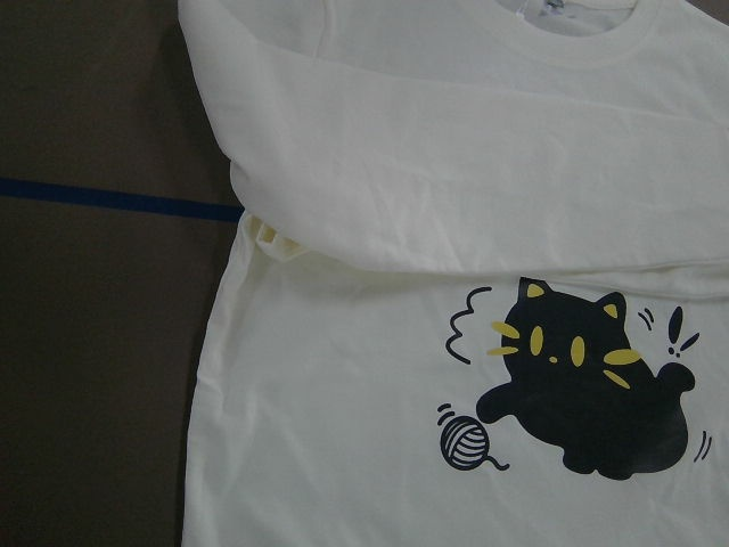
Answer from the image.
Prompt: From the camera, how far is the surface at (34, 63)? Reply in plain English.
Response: Looks like 30.5 centimetres.

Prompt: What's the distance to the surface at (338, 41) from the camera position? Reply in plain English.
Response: It's 35.7 centimetres away.

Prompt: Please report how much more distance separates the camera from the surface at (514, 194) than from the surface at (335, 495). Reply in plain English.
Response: The surface at (514, 194) sits 6.8 centimetres further back.

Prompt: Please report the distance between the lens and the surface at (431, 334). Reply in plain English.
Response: Somewhere near 32.6 centimetres.

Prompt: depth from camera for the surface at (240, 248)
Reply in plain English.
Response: Approximately 30.9 centimetres.

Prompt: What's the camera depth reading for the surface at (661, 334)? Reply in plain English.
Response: I'd estimate 36.9 centimetres.

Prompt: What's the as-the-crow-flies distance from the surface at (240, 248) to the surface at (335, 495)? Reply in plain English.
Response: Around 15.0 centimetres, point to point.

